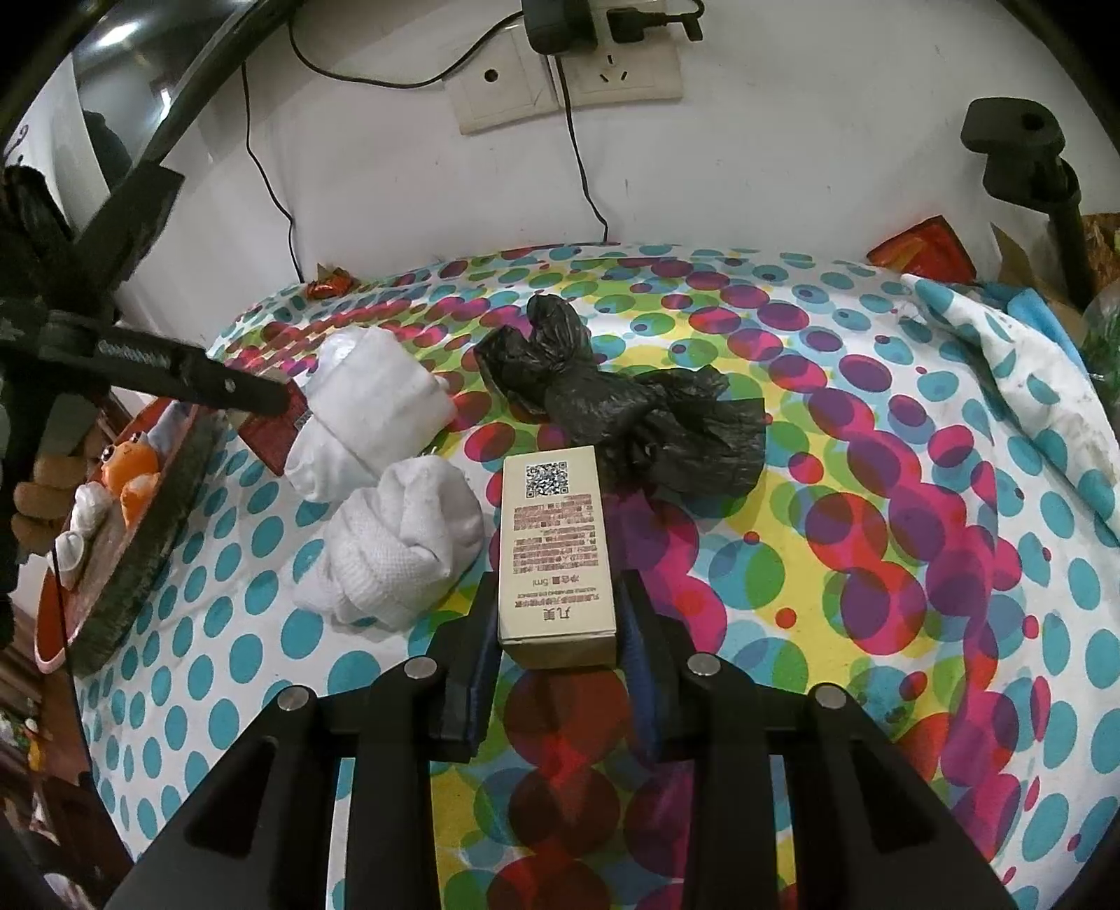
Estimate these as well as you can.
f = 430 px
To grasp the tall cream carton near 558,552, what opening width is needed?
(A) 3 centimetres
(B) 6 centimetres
A
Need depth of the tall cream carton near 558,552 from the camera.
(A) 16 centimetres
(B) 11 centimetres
B
